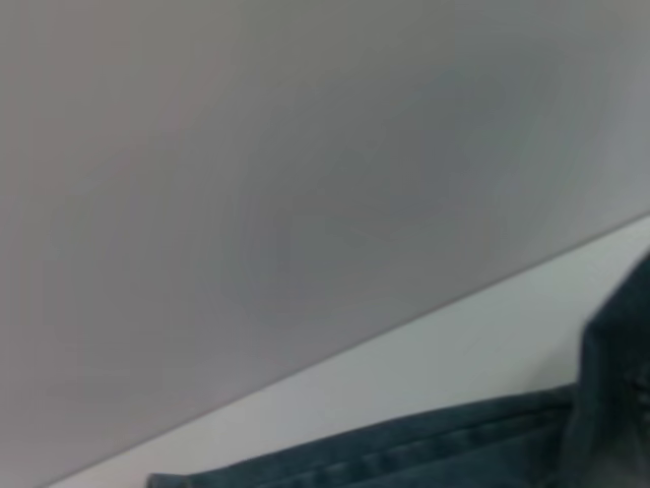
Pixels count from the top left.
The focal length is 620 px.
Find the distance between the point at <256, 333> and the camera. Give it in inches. 13.5 inches
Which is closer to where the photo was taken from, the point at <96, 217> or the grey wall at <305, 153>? the point at <96, 217>
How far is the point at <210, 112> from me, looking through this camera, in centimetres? 27.3 centimetres
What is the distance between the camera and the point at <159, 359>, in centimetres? 31.6 centimetres
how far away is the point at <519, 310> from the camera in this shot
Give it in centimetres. 39.5 centimetres
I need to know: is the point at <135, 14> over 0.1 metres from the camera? yes
